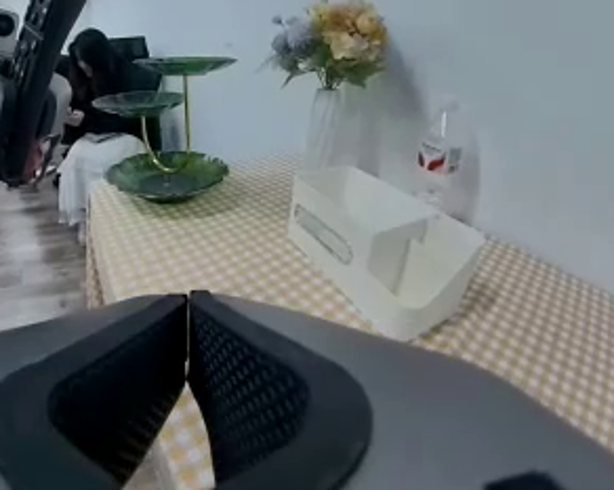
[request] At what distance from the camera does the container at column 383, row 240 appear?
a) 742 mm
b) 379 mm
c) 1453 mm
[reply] b
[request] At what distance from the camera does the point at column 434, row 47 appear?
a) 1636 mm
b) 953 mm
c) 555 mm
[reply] c
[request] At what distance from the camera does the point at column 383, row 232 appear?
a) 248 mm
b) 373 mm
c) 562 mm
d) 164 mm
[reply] b
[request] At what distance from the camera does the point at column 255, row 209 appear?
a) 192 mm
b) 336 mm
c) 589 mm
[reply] c
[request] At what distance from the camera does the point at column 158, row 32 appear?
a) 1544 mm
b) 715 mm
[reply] a
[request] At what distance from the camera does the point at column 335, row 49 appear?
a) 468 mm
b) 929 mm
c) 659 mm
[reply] a
